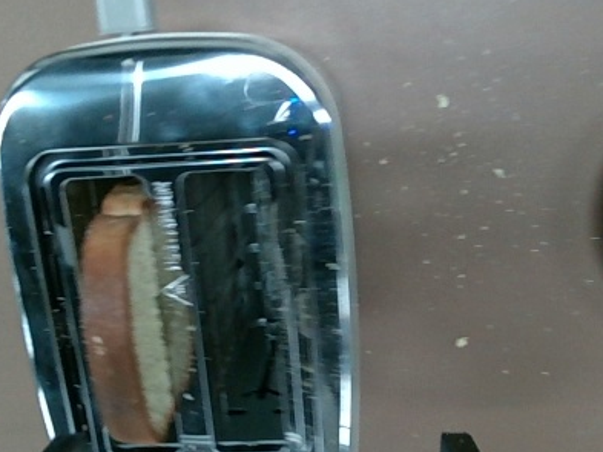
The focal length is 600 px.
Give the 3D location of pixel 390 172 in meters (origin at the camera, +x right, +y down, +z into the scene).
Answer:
(0.064, -0.038, 0.425)

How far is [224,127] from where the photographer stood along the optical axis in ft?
0.789

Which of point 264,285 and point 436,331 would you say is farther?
point 436,331

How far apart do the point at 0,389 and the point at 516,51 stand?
478mm

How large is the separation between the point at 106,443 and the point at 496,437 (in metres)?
0.325

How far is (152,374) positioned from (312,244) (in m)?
0.087

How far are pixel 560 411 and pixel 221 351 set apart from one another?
0.326 m

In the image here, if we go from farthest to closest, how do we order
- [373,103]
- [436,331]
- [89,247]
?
[436,331], [373,103], [89,247]

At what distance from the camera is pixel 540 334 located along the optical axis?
0.453 metres

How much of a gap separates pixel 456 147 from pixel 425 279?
10.1 cm

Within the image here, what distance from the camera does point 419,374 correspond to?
0.468 metres

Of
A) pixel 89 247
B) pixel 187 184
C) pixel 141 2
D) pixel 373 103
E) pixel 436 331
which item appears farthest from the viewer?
pixel 436 331

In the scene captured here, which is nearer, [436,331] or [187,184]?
[187,184]

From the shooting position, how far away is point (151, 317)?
25.8 centimetres

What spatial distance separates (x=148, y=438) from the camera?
0.802ft

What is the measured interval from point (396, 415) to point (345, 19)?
0.307 metres

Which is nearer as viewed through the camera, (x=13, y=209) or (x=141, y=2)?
(x=13, y=209)

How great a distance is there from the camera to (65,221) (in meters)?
0.258

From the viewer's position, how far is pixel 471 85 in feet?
1.331

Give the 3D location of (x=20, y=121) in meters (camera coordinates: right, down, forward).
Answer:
(-0.116, -0.043, 0.244)

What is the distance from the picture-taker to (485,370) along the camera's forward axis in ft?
1.520

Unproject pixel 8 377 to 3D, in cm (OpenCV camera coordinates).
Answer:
(-24.1, 12.5, 48.8)

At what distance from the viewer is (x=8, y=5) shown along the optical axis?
408 mm
